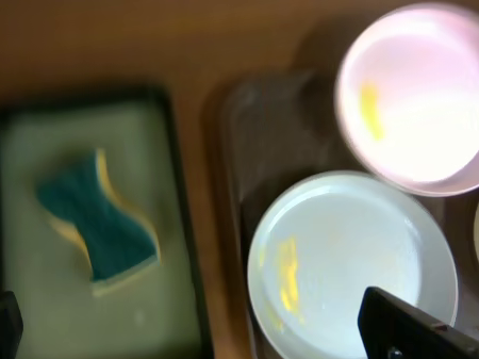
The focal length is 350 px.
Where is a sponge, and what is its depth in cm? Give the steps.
Location: (112, 233)
Edges: (66, 168), (134, 277)
Apparent size = √((134 - 66)² + (277 - 168)²) = 128 px
Real size ≈ 11.4 cm
Distance = focal length · real size / apparent size = 350 · 11.4 / 128 = 31.2 cm
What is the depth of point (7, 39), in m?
0.383
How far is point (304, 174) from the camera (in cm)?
34.9
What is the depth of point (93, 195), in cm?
30.9
